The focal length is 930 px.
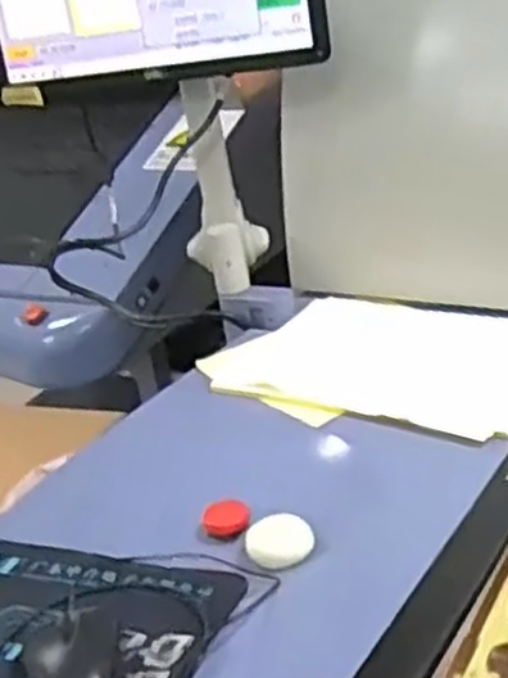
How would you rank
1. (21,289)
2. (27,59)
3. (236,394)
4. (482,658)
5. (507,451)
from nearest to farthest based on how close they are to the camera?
(482,658)
(507,451)
(236,394)
(27,59)
(21,289)

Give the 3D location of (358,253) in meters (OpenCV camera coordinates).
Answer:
(0.123, -0.100, 1.090)

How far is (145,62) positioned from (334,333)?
0.358 meters

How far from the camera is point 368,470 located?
2.462ft

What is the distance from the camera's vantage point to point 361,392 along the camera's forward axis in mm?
923

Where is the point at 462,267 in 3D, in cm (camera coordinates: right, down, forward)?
(23.6, -8.1, 104.4)

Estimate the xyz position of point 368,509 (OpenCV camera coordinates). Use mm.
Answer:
(90, 132, 725)

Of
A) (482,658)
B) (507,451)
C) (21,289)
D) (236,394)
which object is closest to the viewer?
(482,658)

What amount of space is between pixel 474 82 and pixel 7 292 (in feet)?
3.361

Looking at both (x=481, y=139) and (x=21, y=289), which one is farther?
(x=21, y=289)

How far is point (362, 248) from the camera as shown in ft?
3.564

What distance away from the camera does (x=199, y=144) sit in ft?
3.542

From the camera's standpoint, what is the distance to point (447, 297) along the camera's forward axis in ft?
3.488

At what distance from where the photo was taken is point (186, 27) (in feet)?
3.232

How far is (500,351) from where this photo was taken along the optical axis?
0.982 meters

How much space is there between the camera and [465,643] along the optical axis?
1.638 ft

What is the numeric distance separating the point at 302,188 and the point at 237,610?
23.09 inches

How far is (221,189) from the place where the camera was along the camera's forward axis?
109.9cm

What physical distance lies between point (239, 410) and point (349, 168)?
0.323 m

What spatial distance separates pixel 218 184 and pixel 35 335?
2.265 ft

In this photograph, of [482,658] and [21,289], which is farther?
[21,289]

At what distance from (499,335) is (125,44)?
51.5 centimetres
